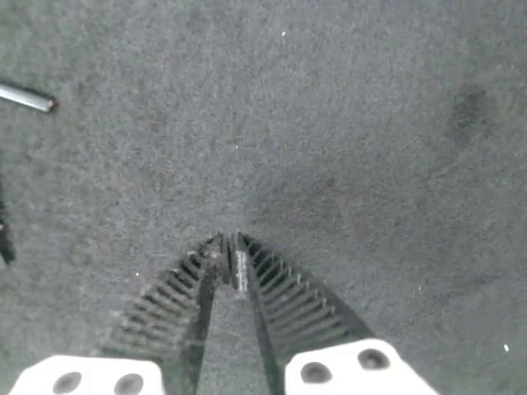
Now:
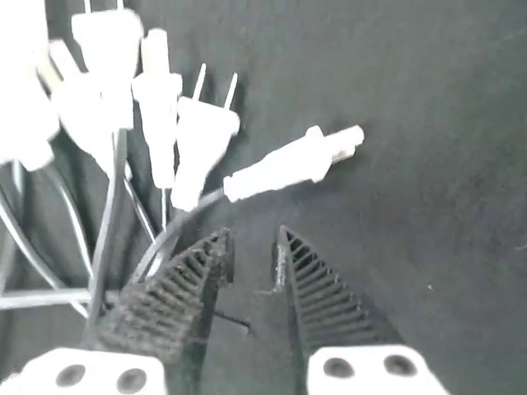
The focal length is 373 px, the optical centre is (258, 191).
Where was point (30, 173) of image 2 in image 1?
out of view
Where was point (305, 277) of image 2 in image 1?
on the gripper
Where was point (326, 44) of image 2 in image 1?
out of view
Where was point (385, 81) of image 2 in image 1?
out of view
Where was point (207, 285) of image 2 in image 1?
on the gripper
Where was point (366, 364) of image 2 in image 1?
on the gripper
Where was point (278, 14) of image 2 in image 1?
out of view
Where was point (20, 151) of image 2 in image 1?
out of view
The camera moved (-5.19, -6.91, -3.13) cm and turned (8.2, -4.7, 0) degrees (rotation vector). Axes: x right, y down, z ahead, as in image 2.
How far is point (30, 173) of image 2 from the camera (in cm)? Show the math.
In image 1: out of view, so can't triangulate
Estimated depth ≈ 16.4 cm
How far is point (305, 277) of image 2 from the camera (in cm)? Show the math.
In image 1: it moves with the camera, so can't triangulate
Estimated depth ≈ 10.3 cm
